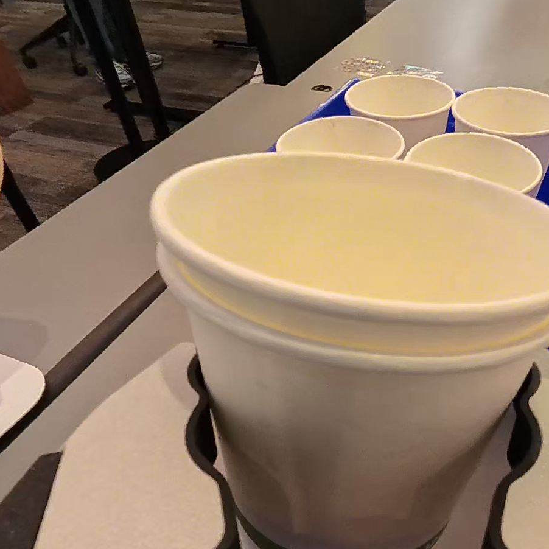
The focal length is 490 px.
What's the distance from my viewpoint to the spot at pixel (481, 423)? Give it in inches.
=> Roughly 3.4 in.
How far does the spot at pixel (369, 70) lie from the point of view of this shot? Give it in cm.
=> Roughly 91.6 cm.
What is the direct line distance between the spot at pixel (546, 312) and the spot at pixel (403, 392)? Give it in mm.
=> Roughly 26 mm.
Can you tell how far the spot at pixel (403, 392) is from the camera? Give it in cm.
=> Roughly 7.6 cm.
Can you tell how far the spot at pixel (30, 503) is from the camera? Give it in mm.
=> Roughly 80 mm.
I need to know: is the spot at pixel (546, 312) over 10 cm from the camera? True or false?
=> False.
